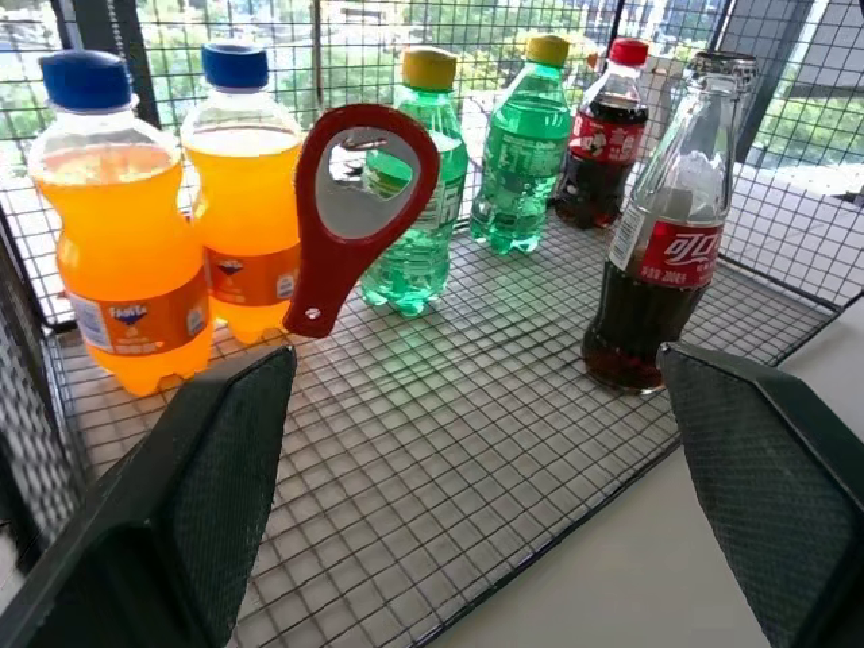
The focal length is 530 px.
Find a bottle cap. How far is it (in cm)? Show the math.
Pixel: (85, 80)
Endpoints: (85, 50), (85, 111)
Apparent span = 111 - 50 = 61 px
True span ≈ 2.4 cm
Distance from the camera = focal length * true span / apparent span = 530 * 2.4 / 61 = 20.9 cm
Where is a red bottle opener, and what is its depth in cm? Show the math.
Pixel: (348, 226)
Endpoints: (295, 184), (383, 249)
Apparent span = sqrt((383 - 295)^2 + (249 - 184)^2) = 109 px
True span ≈ 4.2 cm
Distance from the camera = focal length * true span / apparent span = 530 * 4.2 / 109 = 20.4 cm
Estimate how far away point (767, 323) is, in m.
0.391
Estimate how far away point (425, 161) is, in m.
0.209
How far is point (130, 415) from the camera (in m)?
0.267
